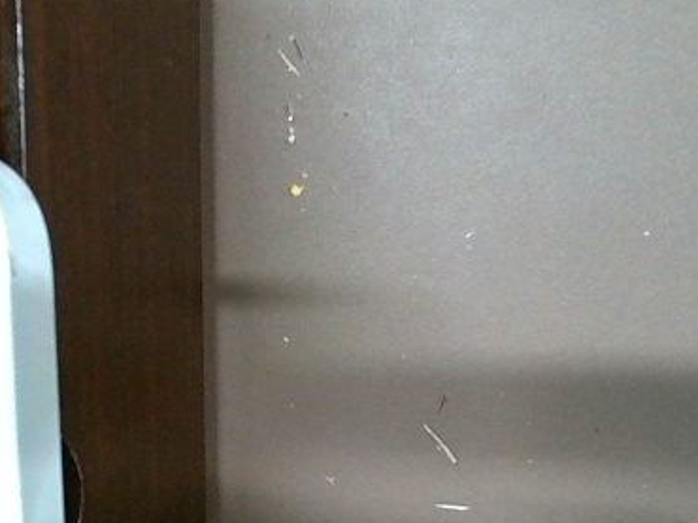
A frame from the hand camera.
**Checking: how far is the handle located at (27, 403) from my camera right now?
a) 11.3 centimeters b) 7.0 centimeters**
a)

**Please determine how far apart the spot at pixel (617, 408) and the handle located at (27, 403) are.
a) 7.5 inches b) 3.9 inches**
a)

